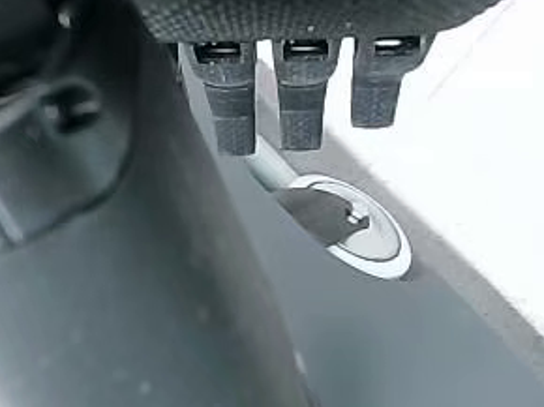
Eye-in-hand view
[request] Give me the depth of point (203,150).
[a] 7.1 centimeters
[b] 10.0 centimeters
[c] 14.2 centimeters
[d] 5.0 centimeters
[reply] a
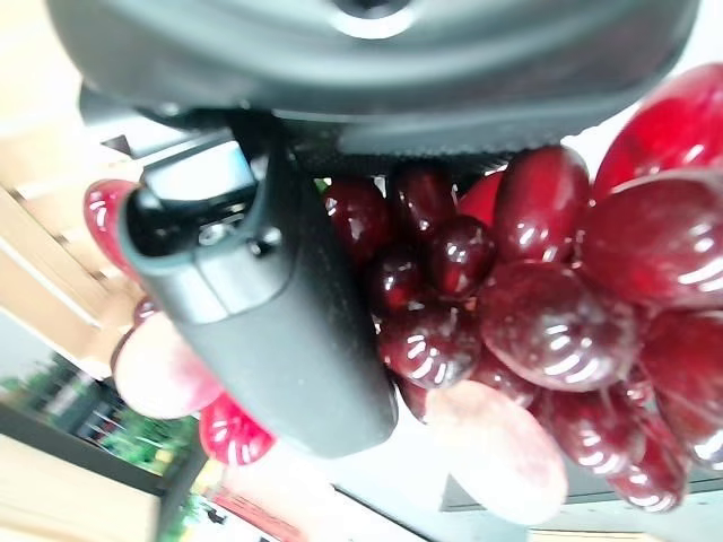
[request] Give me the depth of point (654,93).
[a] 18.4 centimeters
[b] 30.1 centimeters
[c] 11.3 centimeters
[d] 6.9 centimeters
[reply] d
